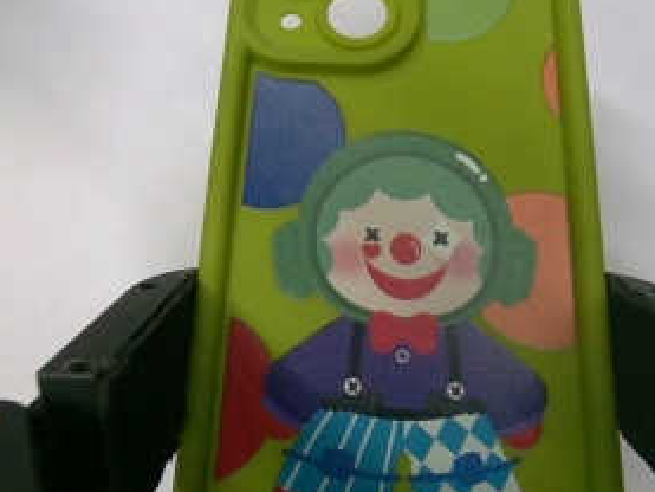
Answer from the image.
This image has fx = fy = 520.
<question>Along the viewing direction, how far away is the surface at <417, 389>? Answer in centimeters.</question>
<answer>~7.9 cm</answer>
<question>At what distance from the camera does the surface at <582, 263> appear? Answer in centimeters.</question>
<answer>~8.3 cm</answer>
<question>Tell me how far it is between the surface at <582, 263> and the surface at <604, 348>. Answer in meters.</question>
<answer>~0.014 m</answer>
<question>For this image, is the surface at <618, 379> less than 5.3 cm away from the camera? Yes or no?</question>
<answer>no</answer>
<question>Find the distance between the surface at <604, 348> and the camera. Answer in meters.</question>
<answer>~0.079 m</answer>
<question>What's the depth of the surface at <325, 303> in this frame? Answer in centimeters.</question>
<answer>~8.3 cm</answer>
